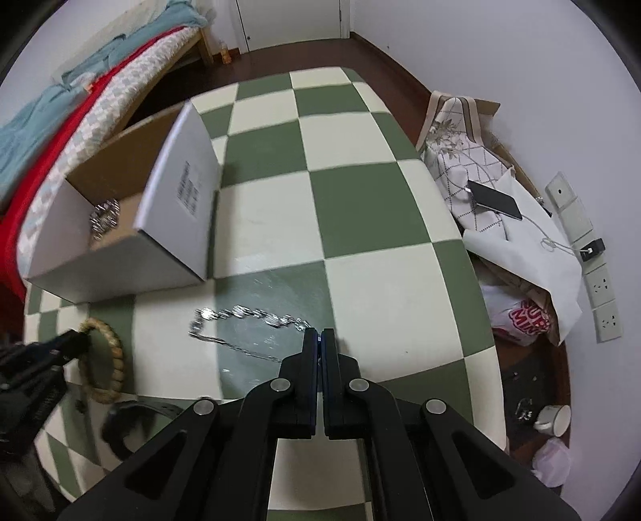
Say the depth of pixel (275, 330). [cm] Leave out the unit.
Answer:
14.3
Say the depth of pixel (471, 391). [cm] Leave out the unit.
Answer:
12.0
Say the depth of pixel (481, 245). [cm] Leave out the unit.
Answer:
41.1
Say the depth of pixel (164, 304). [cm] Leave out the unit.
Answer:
15.3
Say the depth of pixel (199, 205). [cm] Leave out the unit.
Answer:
15.5
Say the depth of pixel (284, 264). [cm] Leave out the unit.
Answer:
15.8
